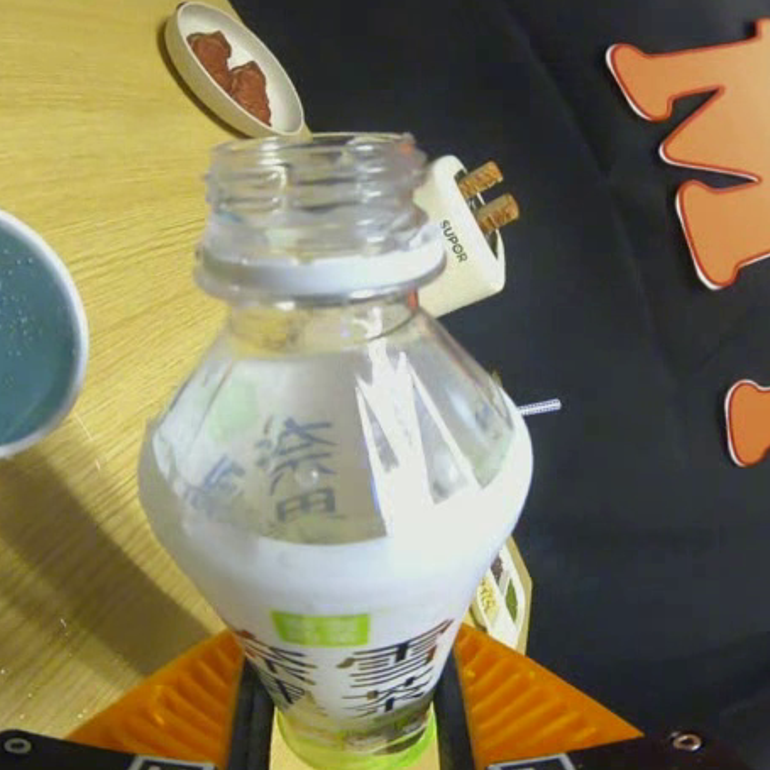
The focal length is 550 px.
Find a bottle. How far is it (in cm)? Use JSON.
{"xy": [335, 464], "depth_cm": 6.5}
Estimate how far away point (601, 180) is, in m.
0.55
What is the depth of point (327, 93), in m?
0.60
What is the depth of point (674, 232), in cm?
54.7
